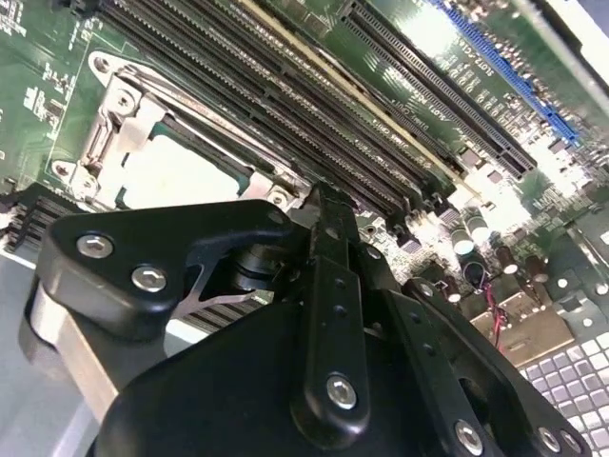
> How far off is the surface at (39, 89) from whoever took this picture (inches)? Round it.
The distance between the lens and the surface at (39, 89) is 6 inches.
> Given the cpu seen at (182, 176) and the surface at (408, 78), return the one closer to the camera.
Of the cpu seen at (182, 176) and the surface at (408, 78), the camera is closer to the surface at (408, 78).
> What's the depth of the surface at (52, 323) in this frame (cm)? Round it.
The camera sees the surface at (52, 323) at a depth of 7 centimetres.
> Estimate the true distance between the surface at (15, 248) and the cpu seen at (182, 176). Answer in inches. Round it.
The segment joining the surface at (15, 248) and the cpu seen at (182, 176) has a length of 4 inches.
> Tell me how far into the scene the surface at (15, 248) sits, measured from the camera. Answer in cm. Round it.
The distance from the camera to the surface at (15, 248) is 19 centimetres.
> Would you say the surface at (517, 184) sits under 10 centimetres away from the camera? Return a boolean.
False
